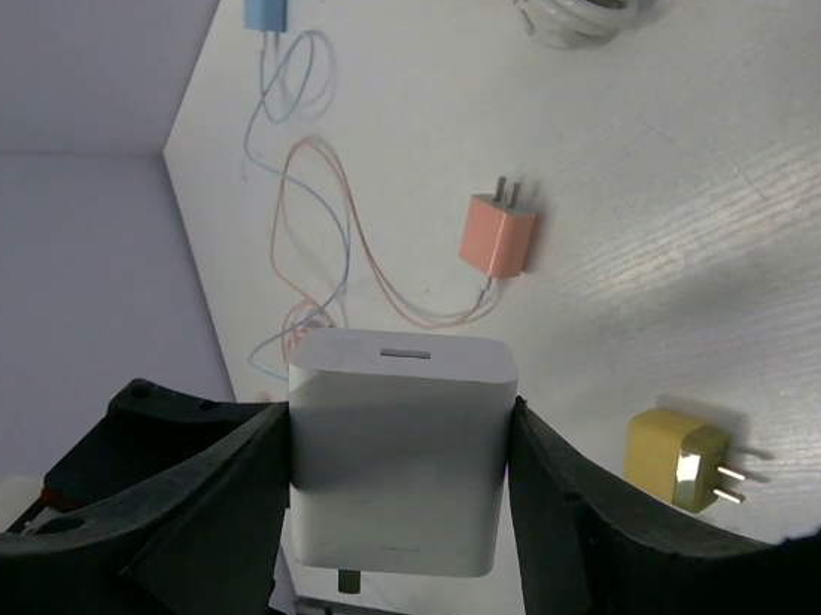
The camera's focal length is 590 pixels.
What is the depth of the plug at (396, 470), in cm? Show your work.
Actual span ~ 6.1 cm
Endpoints: (389, 573), (406, 334)
Span in the image = sqrt((406 - 389)**2 + (573 - 334)**2) = 240 px
Distance = focal length * actual span / span in the image = 590 * 6.1 / 240 = 15.0 cm
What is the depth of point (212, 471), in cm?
10.0
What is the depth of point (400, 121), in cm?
45.1
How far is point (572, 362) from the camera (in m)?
0.368
